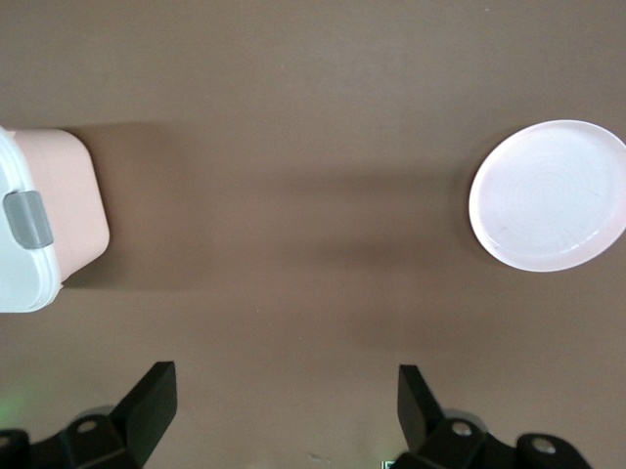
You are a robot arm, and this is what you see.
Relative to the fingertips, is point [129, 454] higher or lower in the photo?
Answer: lower
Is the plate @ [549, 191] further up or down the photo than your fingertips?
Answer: up
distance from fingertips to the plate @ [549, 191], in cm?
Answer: 43.6
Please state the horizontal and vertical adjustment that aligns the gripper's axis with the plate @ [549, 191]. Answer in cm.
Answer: 30.1 right and 8.0 up
